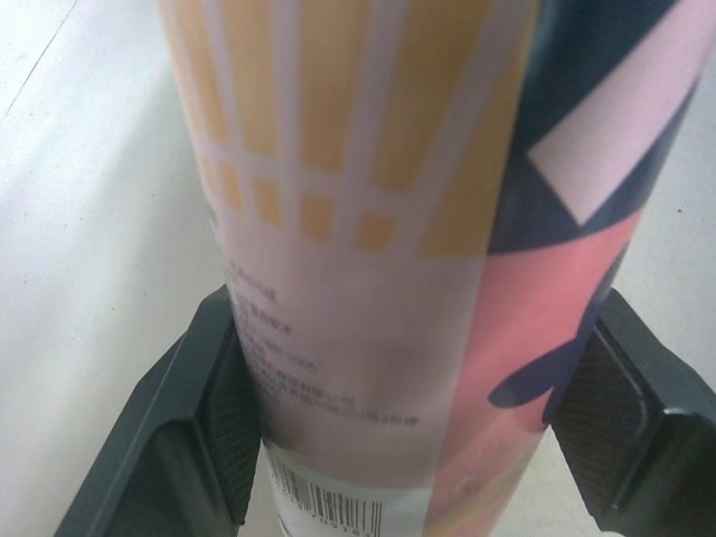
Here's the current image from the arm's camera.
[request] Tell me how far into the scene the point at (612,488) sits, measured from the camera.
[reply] About 2.5 in from the camera.
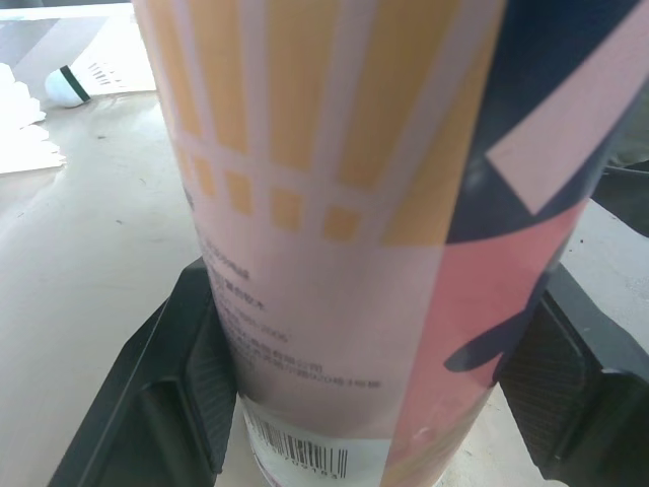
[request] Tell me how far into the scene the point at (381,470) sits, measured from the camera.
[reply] About 2.6 in from the camera.
